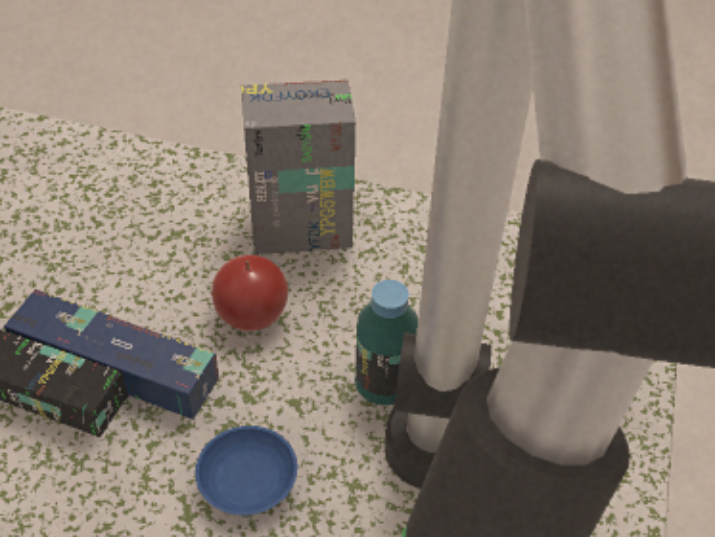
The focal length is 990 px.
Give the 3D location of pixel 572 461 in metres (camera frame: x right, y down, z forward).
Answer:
(0.075, 0.068, 0.344)

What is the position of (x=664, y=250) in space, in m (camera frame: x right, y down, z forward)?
(0.093, -0.006, 0.297)

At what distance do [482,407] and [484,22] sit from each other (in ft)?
0.643

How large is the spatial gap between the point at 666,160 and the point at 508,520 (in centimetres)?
13.6

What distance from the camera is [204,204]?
1.026 meters

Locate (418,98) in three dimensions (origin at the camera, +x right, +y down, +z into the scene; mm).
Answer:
(131, -361, 2109)

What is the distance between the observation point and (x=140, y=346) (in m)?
0.854

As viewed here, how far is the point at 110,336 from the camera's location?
2.822 feet

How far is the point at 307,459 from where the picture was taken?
826 mm

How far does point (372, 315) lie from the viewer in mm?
800

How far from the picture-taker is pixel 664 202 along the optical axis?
0.304 m

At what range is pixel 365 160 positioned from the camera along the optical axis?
197.5cm

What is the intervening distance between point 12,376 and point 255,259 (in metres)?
0.228

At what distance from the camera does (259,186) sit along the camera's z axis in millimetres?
913

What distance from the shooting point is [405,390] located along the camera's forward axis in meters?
0.729
